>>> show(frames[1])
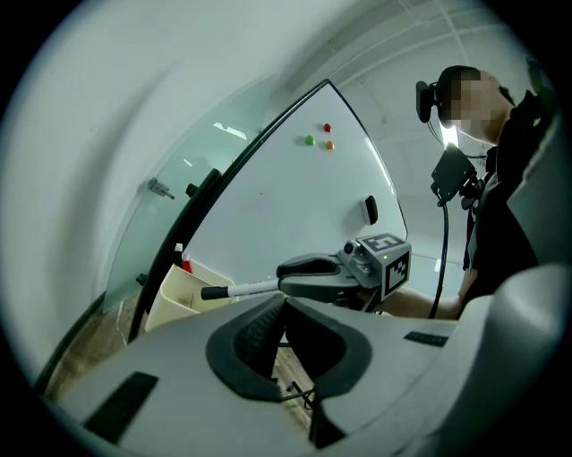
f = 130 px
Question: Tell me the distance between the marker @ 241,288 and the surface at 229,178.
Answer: Around 0.194 metres.

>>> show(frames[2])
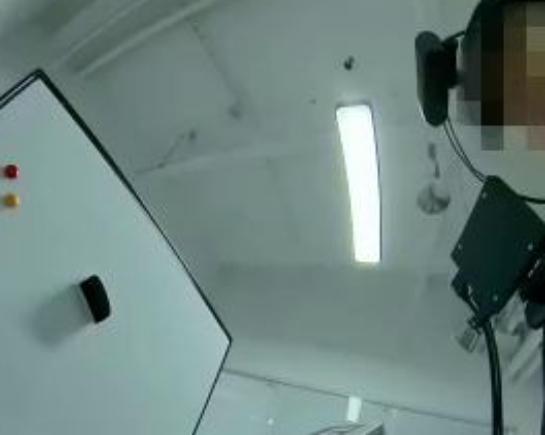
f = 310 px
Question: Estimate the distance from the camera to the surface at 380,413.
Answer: Around 2.877 metres.

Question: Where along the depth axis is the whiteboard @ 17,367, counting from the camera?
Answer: Around 0.388 metres.

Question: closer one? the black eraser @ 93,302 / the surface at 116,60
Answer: The black eraser @ 93,302.

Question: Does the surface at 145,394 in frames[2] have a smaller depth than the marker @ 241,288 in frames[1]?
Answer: No.

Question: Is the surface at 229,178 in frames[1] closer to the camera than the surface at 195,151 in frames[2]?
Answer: Yes.

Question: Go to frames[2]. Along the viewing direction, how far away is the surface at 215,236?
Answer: Around 3.781 metres.

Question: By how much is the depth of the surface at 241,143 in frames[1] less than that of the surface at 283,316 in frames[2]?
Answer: 2.356 metres.

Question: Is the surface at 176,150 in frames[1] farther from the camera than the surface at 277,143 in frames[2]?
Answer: No.

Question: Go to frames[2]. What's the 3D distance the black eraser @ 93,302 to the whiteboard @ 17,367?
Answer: Around 0.219 metres.

